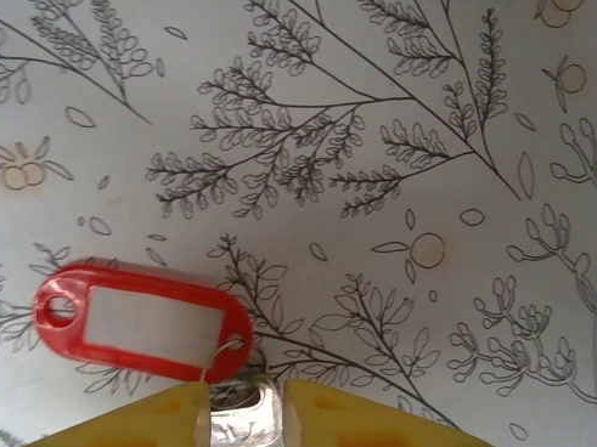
Sighting down the gripper, is the key located at (245, 423) within 40 mm of that line? Answer: Yes
How much does the wrist need to advance for the fingertips to be even with the key located at (245, 423)? [mm] Leave out the unit. Answer: 14
